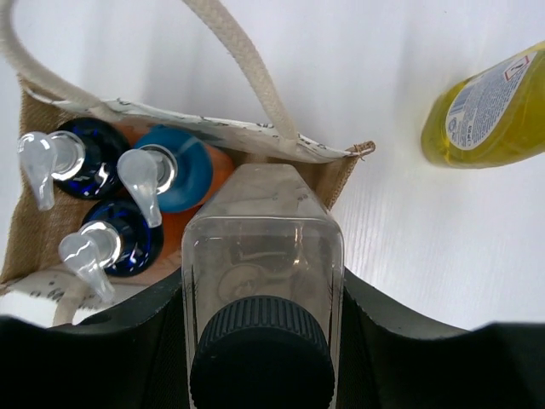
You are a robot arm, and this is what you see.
**Range to point (113, 143)? Answer in cm. Number only.**
21.3

**What's the z-distance of point (149, 184) from the camera? Answer in cm. Number only.**
17.0

**How far does point (239, 272) lie from the point of view of this shot? Answer in cm. Number only.**
10.2

